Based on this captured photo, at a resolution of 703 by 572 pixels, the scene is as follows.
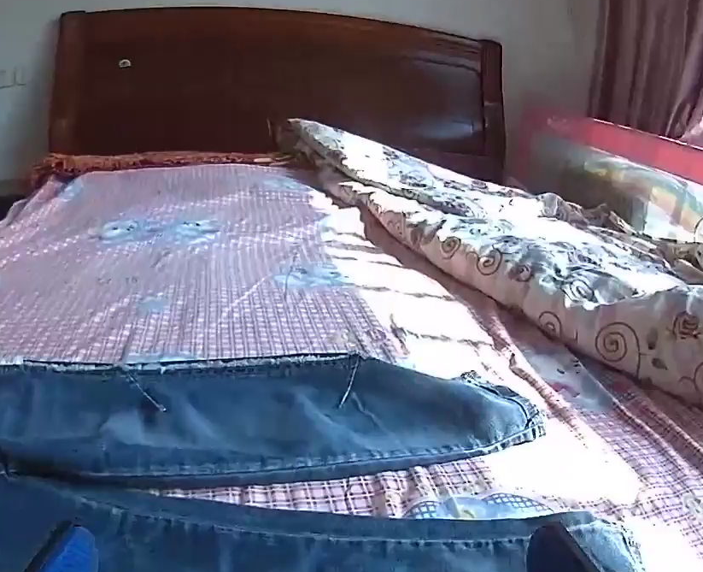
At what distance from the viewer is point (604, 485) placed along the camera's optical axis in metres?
0.363

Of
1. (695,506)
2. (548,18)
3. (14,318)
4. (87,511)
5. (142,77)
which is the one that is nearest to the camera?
(87,511)

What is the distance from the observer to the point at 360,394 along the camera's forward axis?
0.440m

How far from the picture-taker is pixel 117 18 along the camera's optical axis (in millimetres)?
1622

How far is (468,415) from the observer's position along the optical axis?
42.7cm

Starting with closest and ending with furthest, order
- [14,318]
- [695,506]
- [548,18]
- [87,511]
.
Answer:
[87,511] < [695,506] < [14,318] < [548,18]

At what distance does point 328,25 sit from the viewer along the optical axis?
184.5 centimetres

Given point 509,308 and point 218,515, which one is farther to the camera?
point 509,308

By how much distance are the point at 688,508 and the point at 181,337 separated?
50.8 cm

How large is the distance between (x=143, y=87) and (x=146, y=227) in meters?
1.168

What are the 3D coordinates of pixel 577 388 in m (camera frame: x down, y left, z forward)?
(0.092, -0.223, 0.478)

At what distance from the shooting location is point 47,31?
1611 millimetres

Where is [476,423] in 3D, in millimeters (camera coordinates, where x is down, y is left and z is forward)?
(111, -105, 420)

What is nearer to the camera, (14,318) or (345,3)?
(14,318)

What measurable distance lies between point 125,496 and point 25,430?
107mm

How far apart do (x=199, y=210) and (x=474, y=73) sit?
1584mm

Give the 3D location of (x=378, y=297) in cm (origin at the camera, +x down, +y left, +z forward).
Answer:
(1.3, -3.2, 63.0)

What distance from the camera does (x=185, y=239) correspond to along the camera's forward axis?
78.0 centimetres

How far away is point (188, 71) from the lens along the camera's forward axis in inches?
68.93

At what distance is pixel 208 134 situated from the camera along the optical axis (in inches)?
72.29

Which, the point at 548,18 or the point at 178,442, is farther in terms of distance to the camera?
the point at 548,18

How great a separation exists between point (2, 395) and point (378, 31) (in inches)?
75.26

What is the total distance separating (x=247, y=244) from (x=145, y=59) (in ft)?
4.429
